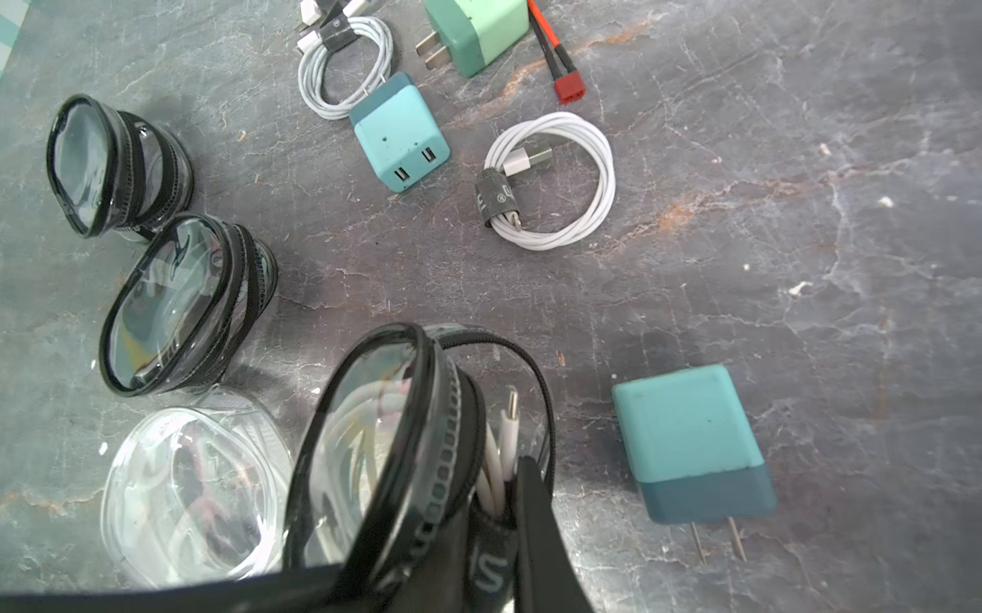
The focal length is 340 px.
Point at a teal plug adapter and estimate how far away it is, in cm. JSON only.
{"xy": [397, 131], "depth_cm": 18.2}
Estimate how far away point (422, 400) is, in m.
0.069
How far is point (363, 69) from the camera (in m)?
0.232
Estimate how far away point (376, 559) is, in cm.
6.0
